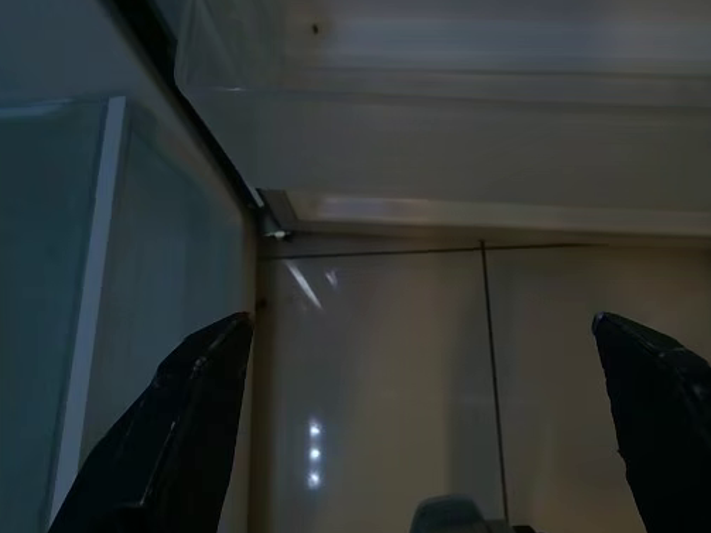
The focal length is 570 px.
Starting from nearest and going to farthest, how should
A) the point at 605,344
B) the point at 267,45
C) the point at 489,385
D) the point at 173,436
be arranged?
the point at 173,436 → the point at 605,344 → the point at 267,45 → the point at 489,385

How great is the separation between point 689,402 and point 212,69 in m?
0.237

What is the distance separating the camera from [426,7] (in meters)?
0.316

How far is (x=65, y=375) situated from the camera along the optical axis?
0.315 m

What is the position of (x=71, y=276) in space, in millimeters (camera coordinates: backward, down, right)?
(-340, 6, -168)

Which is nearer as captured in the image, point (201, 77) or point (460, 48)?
point (201, 77)

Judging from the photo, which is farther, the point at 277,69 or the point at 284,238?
the point at 284,238

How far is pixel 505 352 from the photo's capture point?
0.675 metres

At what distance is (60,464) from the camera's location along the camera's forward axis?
11.39 inches

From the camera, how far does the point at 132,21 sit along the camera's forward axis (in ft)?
1.099

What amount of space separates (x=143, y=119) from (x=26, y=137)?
0.074 meters

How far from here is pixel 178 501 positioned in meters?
0.074

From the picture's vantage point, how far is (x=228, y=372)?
9.6cm

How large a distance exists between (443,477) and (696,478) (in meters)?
0.583

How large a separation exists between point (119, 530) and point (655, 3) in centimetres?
35.5

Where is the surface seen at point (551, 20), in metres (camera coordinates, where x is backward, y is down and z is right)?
(-0.315, -0.141, 0.112)

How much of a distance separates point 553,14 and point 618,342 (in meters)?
0.273

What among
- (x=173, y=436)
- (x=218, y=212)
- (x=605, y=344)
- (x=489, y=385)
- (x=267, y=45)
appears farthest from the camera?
(x=489, y=385)

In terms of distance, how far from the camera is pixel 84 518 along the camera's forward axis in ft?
0.214

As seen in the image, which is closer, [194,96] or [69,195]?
[194,96]

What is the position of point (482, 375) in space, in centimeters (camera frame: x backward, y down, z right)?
(-66.4, 12.9, 15.1)

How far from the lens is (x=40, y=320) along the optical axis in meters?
0.333

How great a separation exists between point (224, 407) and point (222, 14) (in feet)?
0.733
